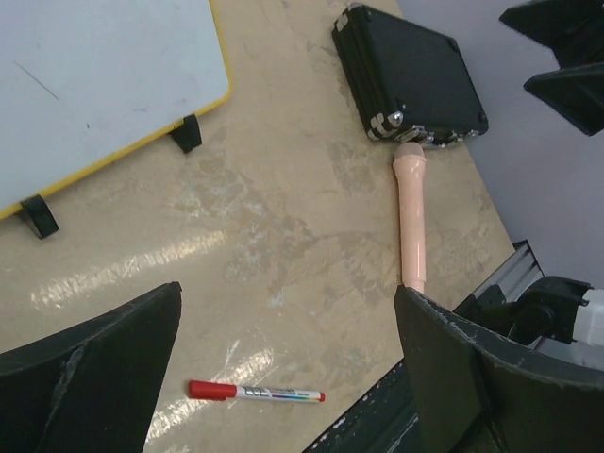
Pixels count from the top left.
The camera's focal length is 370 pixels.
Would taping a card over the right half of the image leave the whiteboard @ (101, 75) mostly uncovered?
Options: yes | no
yes
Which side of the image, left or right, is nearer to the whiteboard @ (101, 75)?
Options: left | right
left
